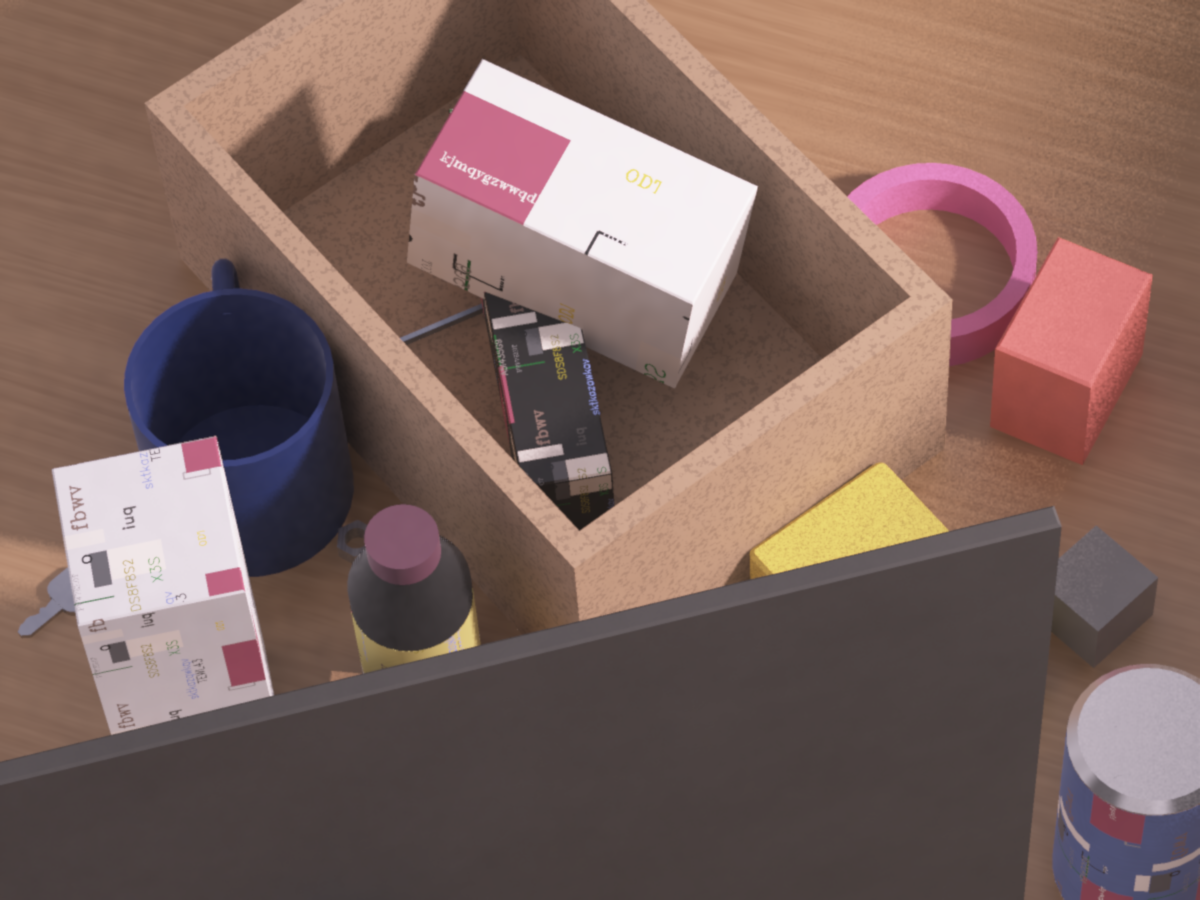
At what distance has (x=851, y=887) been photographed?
152.4 centimetres

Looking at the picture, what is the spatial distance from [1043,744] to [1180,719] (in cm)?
14.0

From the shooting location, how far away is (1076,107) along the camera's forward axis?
6.407 ft

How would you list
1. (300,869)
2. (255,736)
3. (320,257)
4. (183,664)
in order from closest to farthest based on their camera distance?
(255,736) → (300,869) → (183,664) → (320,257)

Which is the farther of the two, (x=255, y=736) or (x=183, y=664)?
(x=183, y=664)

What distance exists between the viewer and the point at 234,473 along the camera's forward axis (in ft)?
5.80

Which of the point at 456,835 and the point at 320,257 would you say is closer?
the point at 456,835

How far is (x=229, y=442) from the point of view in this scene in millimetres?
1874

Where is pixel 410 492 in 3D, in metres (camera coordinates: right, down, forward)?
(-0.082, 0.018, 1.838)

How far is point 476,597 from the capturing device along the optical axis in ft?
6.01

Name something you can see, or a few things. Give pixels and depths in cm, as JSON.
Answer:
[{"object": "box", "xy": [579, 221], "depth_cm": 178.5}]

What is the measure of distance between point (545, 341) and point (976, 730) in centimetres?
44.4

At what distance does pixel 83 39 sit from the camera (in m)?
2.00

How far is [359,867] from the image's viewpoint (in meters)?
1.41

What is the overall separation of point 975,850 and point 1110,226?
47.4cm

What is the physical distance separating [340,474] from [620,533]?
17.2 centimetres

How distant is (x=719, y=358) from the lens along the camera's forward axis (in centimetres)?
188.7

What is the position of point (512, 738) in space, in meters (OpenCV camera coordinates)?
(-0.028, 0.093, 1.362)
